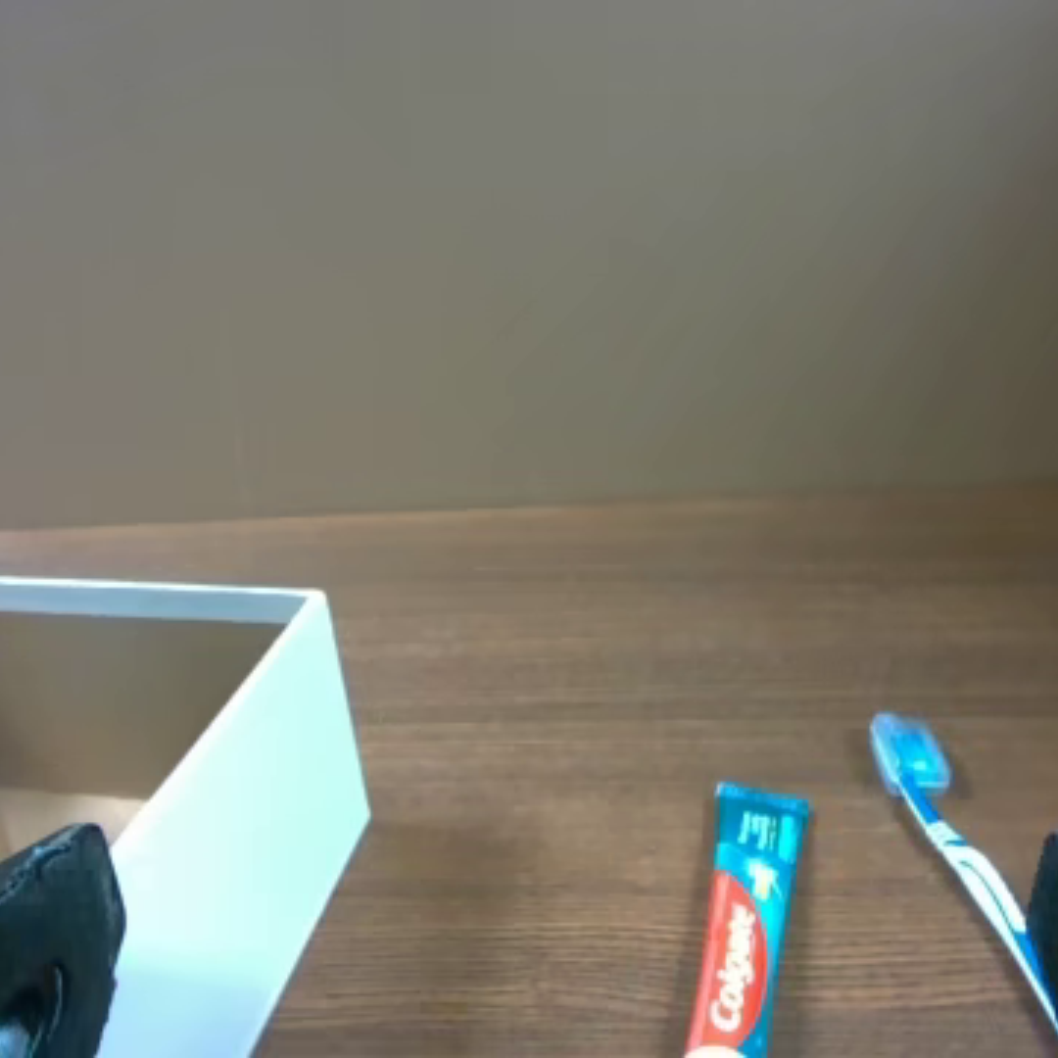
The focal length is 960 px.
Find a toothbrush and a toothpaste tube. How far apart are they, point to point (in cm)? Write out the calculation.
Toothbrush: pixel (912, 762), depth ≈ 37.2 cm
Toothpaste tube: pixel (762, 818), depth ≈ 34.8 cm
Difference in the image plane ≈ 6.4 cm
Depth difference = 37.2 − 34.8 = 2.4 cm
Distance = √(difference in the image plane² + depth difference²) = √(6.4² + 2.4²) = 6.8 cm
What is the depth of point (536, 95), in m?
0.520
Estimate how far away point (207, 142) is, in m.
0.525
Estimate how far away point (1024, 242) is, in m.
0.564
